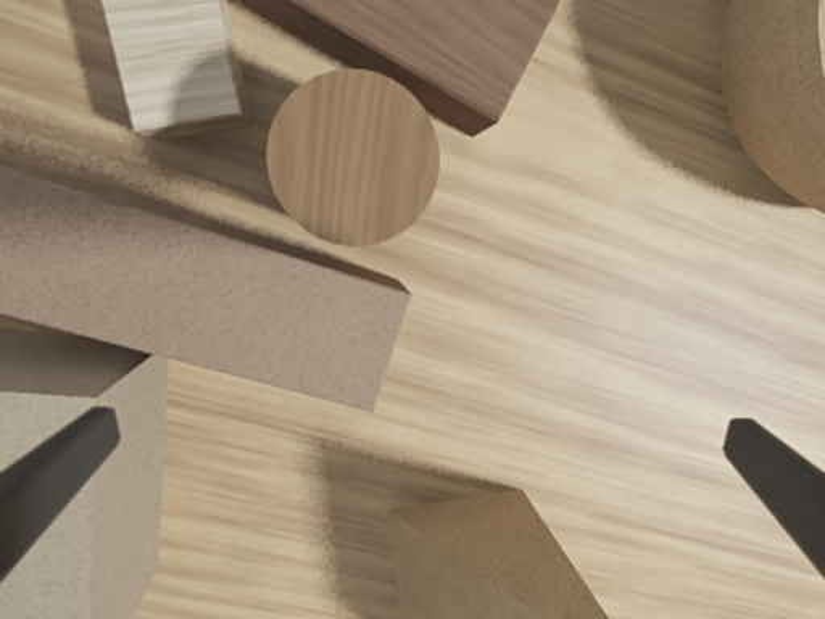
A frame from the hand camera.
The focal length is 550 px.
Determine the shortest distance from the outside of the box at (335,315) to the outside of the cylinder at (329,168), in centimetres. 0.9 cm
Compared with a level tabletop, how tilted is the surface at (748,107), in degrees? 73 degrees
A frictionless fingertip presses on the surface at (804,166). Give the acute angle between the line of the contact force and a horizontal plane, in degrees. 8 degrees
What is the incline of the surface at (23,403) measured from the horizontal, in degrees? 0 degrees
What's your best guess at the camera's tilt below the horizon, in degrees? 77 degrees
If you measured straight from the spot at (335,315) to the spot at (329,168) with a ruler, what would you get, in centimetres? 4.8 cm
